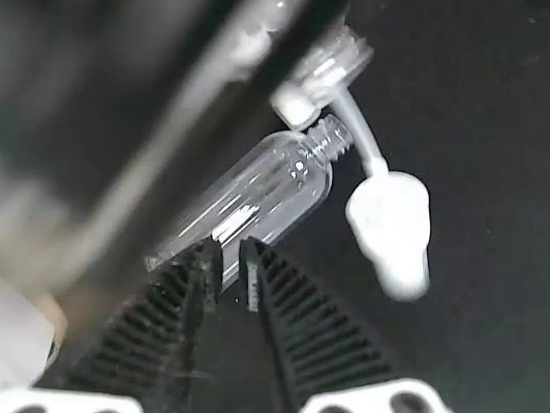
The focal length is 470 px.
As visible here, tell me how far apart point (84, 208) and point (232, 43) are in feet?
0.347

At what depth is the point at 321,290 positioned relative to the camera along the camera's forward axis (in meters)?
0.110

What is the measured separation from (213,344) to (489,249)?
0.179m

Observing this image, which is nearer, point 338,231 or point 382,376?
point 382,376

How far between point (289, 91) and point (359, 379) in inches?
6.23

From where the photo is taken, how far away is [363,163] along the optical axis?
25.7 centimetres

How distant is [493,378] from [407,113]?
202mm

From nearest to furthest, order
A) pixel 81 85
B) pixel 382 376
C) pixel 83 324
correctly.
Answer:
pixel 382 376 < pixel 81 85 < pixel 83 324

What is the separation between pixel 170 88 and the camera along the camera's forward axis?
0.218 m

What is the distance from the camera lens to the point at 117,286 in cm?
24.0

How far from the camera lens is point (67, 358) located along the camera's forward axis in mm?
89

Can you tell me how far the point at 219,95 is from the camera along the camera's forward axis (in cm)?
22.5

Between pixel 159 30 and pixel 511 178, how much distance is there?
0.718 ft

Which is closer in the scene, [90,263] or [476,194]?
[90,263]

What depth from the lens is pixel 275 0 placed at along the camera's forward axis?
0.717 ft

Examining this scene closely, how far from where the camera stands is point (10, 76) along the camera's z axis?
0.198 meters

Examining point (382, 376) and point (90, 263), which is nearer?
point (382, 376)

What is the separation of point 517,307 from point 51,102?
30.6 cm

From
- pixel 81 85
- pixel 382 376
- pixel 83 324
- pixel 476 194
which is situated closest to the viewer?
pixel 382 376

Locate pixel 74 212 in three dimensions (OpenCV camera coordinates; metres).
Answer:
(-0.096, 0.003, 0.223)

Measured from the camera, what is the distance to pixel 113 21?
20.3 cm

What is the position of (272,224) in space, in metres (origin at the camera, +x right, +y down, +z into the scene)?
(-0.001, 0.008, 0.219)

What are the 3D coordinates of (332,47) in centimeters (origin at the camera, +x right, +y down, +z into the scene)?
(2.6, -7.2, 21.0)
